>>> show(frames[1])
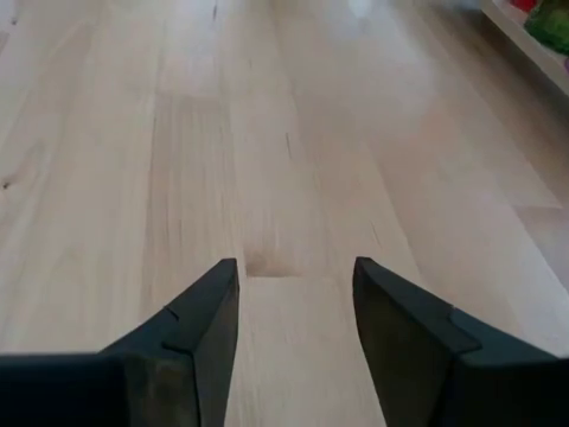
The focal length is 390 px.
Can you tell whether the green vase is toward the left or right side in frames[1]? Right.
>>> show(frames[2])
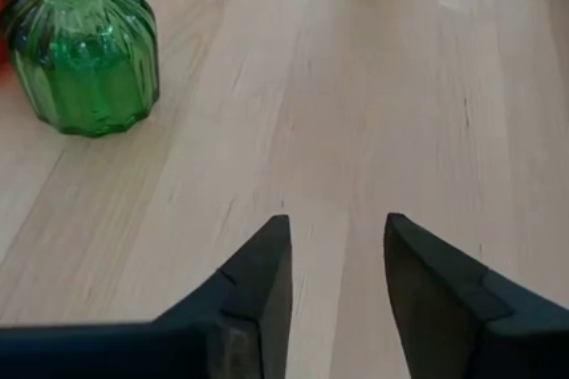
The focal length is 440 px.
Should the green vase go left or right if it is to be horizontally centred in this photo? Right.
